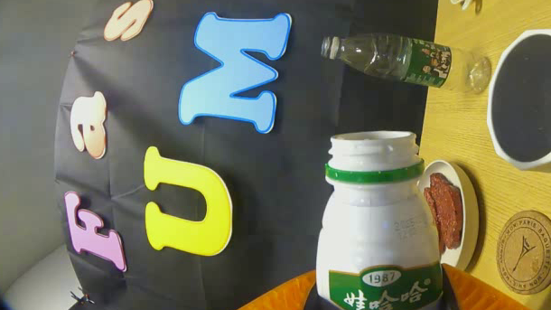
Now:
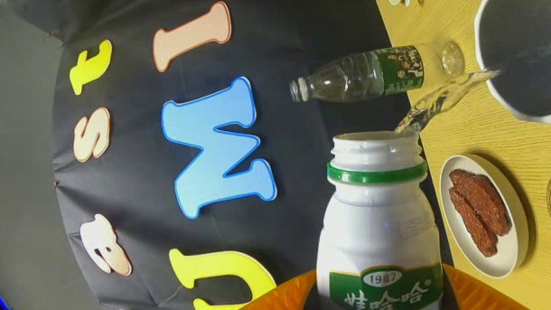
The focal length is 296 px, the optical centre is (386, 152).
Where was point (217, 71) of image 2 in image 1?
[266, 1]
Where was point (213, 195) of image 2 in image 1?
[213, 109]
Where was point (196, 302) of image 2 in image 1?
[149, 205]
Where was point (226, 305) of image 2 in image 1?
[178, 219]
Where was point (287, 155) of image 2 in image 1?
[296, 97]
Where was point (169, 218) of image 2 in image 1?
[163, 116]
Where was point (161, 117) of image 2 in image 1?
[198, 23]
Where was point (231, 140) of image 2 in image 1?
[252, 66]
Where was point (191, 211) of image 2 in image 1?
[186, 117]
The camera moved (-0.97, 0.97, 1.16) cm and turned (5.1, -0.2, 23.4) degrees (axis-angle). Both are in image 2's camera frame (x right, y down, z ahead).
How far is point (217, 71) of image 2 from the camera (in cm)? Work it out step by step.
Match in image 1: (266, 1)
Lens distortion: too large to triangulate
Depth: about 65.3 cm
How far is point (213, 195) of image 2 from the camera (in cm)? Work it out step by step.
Match in image 1: (213, 109)
Lens distortion: too large to triangulate
Depth: about 63.2 cm
